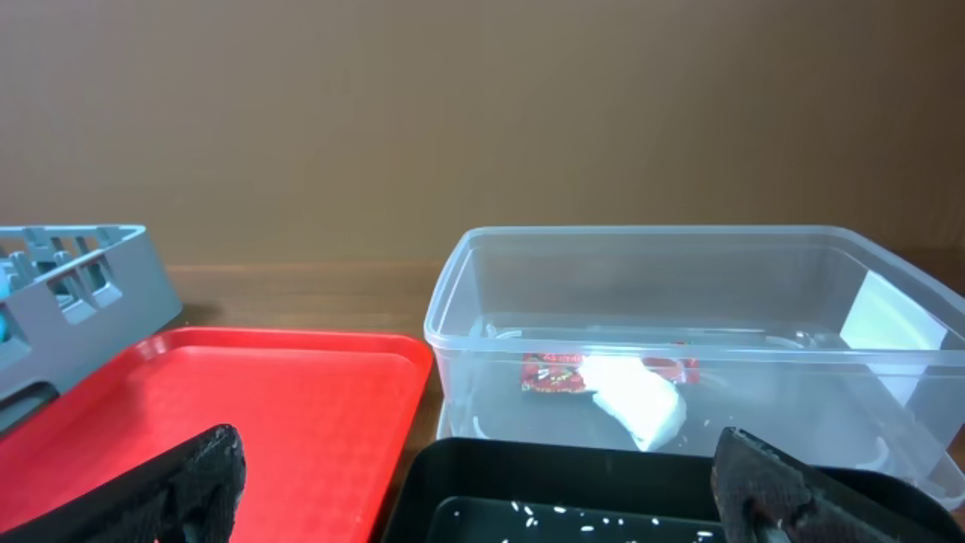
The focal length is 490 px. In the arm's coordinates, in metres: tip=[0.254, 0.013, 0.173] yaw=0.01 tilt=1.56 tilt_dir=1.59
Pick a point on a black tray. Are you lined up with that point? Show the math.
Black tray: pixel (477, 477)
Spot straight below the gripper: below the picture
Gap right in the picture ≈ -0.012 m
Gap up in the picture ≈ 0.146 m
Picture right, in the arm's axes = (cos(yaw), sin(yaw)) = (cos(0.01), sin(0.01)) = (1.000, 0.010)
Picture up, in the arm's axes = (-sin(yaw), cos(yaw)) = (-0.010, 1.000)
Move = gap right × picture right + gap up × picture up = -0.012 × (1.000, 0.010) + 0.146 × (-0.010, 1.000) = (-0.013, 0.146) m
Goal = tip + move = (0.254, 0.013) + (-0.013, 0.146) = (0.241, 0.159) m
Length of the move = √((-0.013)² + 0.146²) = 0.147 m
Lined up (within 0.02 m)? 0.147 ≥ 0.02, so no
